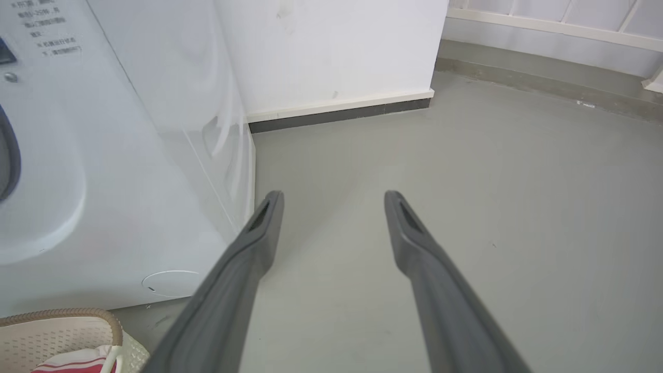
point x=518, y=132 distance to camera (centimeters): 86.4
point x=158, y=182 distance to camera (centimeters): 29.0
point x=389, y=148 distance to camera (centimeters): 84.2
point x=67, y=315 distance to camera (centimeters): 36.3
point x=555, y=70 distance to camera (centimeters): 107.6
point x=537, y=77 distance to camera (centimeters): 103.6
